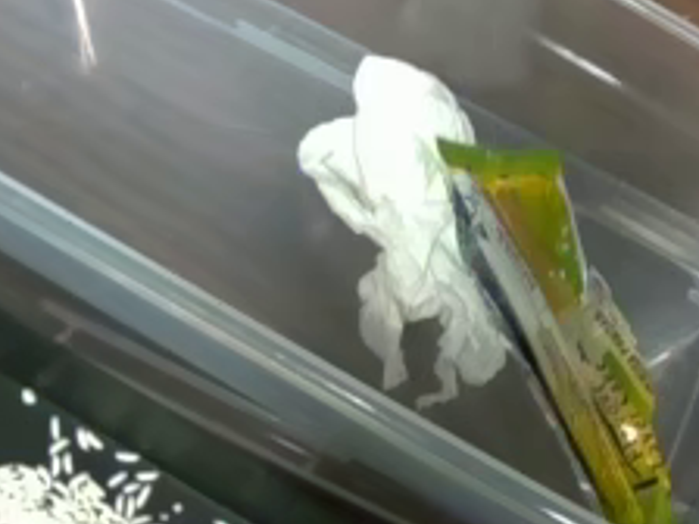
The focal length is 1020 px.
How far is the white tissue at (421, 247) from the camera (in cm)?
31.8
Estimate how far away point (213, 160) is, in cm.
34.2
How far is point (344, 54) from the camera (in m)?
0.36
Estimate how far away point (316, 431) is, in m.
0.29
